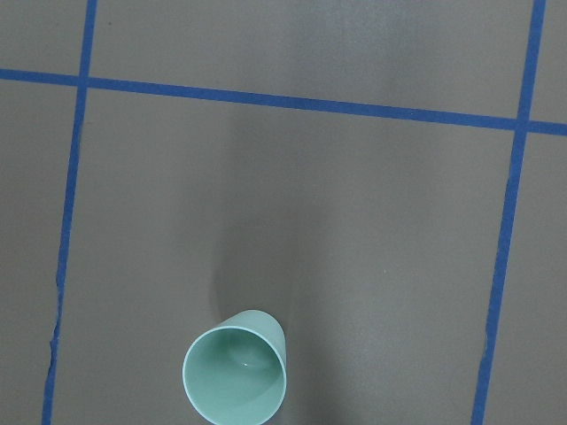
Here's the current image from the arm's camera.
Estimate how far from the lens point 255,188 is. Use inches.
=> 15.0
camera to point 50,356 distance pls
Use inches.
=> 16.1
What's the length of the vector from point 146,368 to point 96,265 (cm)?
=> 11.2
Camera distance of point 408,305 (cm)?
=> 36.8
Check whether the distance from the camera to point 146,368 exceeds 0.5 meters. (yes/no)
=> no
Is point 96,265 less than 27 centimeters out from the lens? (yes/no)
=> no
